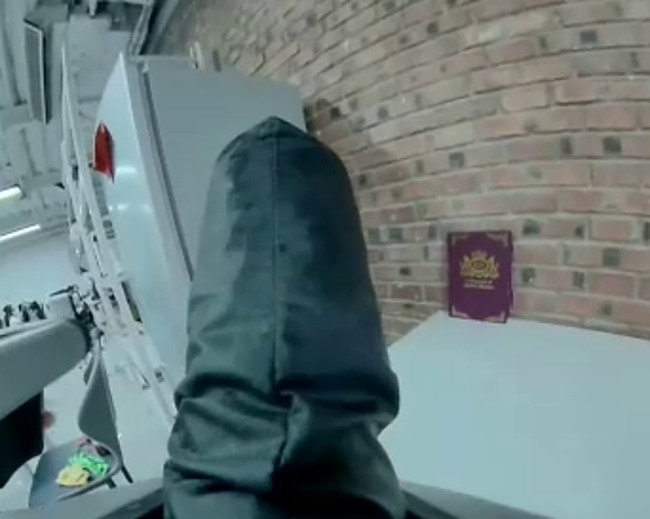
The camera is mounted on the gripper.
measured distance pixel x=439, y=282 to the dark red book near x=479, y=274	0.142 metres
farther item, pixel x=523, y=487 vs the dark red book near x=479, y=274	the dark red book near x=479, y=274
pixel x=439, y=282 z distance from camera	0.821 metres
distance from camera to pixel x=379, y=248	0.938 metres
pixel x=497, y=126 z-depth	0.650 metres
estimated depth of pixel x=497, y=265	0.664 metres
